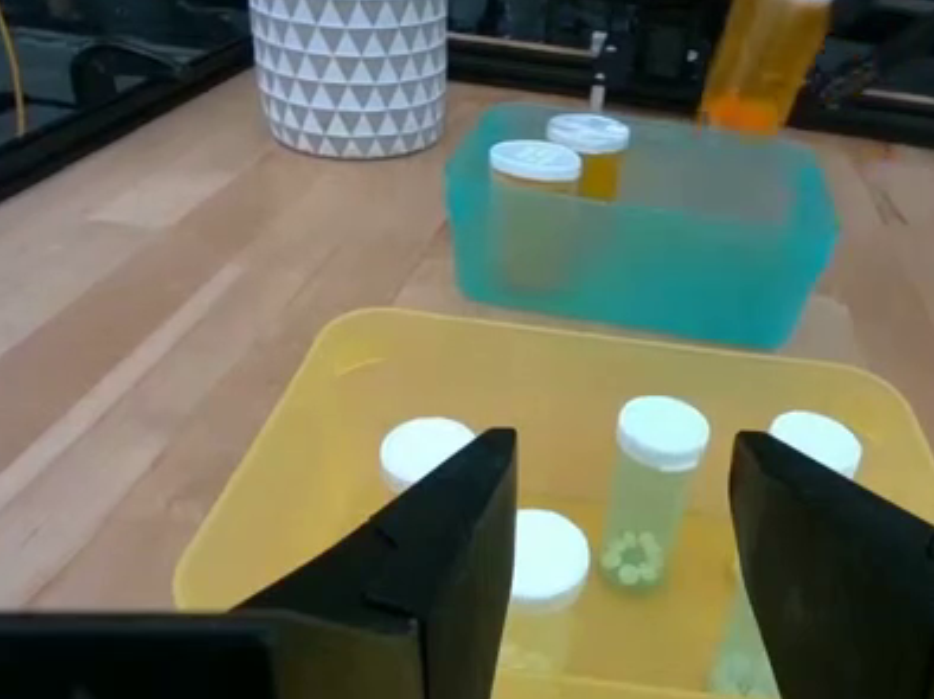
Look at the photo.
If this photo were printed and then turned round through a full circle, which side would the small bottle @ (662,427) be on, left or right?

right

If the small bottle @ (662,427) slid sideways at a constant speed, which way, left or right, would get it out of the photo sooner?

right

